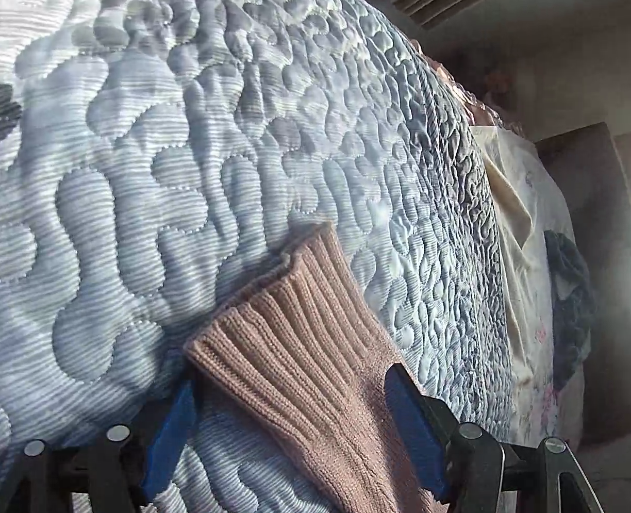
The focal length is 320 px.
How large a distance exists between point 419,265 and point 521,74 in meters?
1.916

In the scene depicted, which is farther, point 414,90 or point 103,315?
point 414,90

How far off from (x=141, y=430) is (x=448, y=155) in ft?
0.903

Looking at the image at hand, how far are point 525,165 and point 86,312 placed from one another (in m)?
0.964

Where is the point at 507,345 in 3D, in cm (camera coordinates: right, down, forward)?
(24.3, 10.5, 33.3)

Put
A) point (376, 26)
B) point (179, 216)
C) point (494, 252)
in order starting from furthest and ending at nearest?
1. point (494, 252)
2. point (376, 26)
3. point (179, 216)

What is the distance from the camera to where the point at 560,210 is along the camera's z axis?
3.164 feet

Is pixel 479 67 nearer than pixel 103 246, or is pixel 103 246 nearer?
pixel 103 246

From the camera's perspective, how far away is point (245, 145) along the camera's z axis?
10.1cm

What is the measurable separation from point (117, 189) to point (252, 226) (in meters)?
0.045

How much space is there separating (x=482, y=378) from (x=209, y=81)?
0.991ft

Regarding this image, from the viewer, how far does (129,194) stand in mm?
71

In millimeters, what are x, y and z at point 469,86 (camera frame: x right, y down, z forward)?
(779, -865, 1293)

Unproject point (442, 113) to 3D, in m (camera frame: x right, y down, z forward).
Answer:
(0.115, -0.131, 0.251)

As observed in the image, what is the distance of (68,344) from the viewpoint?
2.21 inches

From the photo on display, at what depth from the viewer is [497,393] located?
29.2cm

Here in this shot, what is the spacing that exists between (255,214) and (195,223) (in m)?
0.022

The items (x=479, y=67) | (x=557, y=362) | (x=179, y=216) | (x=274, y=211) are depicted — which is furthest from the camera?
(x=479, y=67)

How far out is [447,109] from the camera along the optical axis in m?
0.262

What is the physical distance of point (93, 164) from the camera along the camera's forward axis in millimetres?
61

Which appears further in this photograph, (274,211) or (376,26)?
(376,26)

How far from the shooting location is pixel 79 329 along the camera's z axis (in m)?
0.059

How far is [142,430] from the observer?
0.060 m
